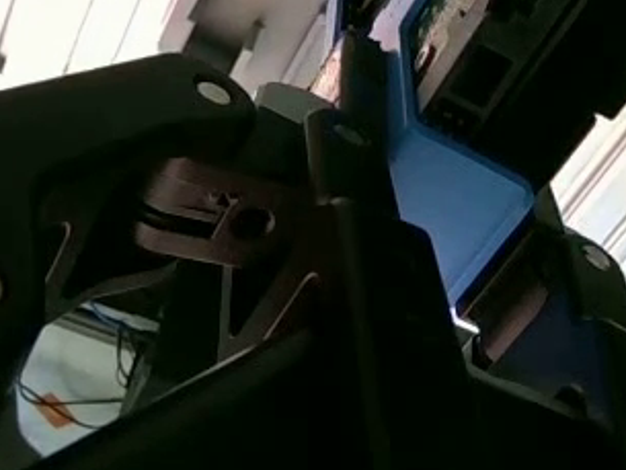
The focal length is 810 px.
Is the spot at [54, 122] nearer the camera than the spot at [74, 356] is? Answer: Yes.
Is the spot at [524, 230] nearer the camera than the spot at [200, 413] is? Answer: No.
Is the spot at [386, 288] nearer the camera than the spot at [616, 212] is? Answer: Yes.
